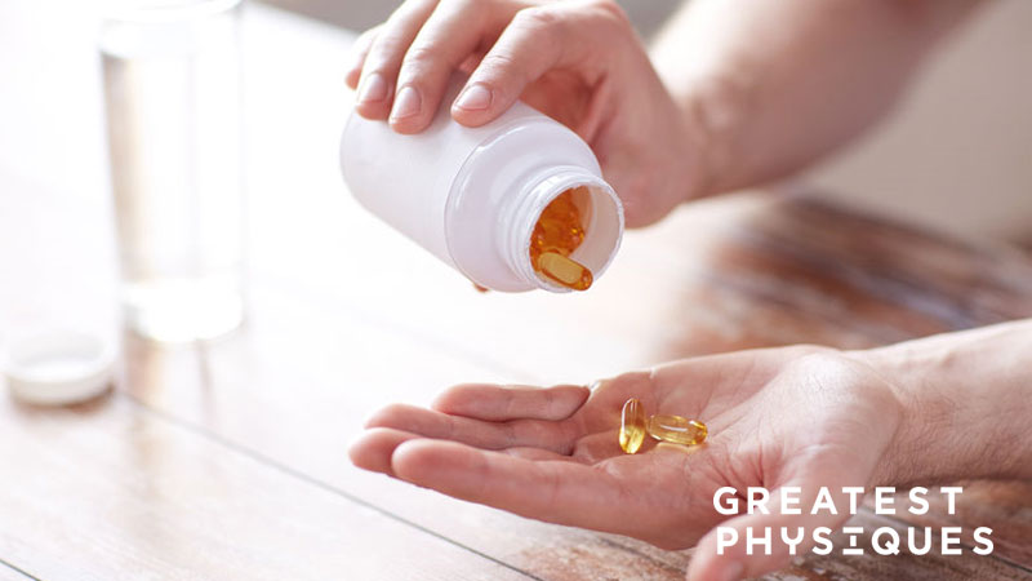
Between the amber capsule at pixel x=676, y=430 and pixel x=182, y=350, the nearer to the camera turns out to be the amber capsule at pixel x=676, y=430.
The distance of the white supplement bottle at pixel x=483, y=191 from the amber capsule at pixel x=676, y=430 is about 4 in.
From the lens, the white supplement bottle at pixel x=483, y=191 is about 24 in away.
